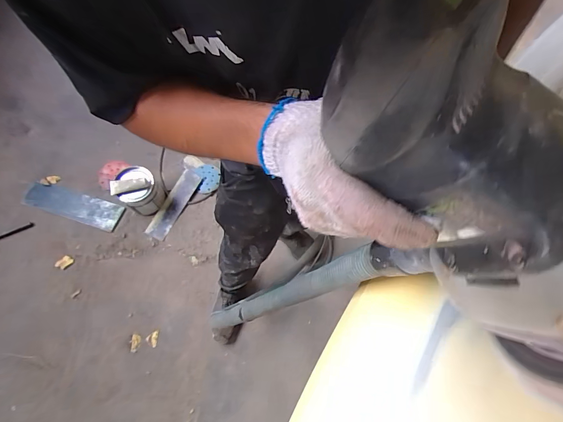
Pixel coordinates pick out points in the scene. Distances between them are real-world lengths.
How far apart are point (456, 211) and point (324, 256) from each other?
965 mm

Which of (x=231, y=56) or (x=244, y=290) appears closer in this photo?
(x=231, y=56)

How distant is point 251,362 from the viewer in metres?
0.998

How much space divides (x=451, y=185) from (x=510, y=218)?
25mm

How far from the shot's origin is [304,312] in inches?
40.53

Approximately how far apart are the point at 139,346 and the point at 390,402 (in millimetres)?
963

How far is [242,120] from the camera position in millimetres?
262

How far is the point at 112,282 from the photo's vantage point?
3.599 feet

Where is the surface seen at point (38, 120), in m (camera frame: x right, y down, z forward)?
(-0.851, -0.317, 1.186)

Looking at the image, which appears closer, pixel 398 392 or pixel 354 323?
pixel 398 392

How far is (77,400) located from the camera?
94.4cm

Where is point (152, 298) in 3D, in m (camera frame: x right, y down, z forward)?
(-0.412, 0.282, 1.065)

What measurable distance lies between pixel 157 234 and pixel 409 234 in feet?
3.676

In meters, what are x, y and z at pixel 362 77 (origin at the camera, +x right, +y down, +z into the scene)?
(0.027, -0.044, 0.106)

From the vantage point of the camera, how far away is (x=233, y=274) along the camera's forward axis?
2.851 feet

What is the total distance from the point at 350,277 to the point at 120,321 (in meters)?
0.941

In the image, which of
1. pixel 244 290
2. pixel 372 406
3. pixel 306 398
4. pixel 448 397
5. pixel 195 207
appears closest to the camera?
pixel 448 397

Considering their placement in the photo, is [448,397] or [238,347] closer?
[448,397]

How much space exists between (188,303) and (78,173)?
0.604 meters

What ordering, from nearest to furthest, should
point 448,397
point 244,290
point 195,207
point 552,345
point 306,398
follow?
point 552,345 < point 448,397 < point 306,398 < point 244,290 < point 195,207

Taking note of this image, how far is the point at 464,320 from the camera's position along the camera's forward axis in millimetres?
246

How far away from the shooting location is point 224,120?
272mm

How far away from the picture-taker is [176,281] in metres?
1.121
